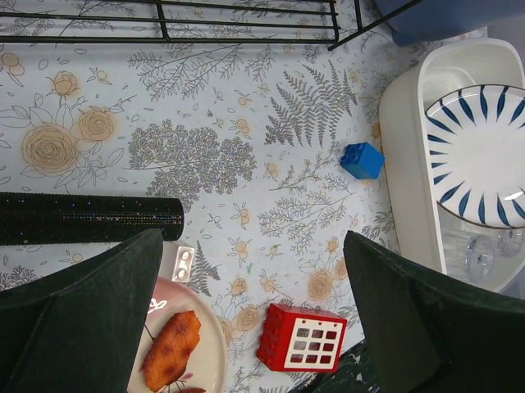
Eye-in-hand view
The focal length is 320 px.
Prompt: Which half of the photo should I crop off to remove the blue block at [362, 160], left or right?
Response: right

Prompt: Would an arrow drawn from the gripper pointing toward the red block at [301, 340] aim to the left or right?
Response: right

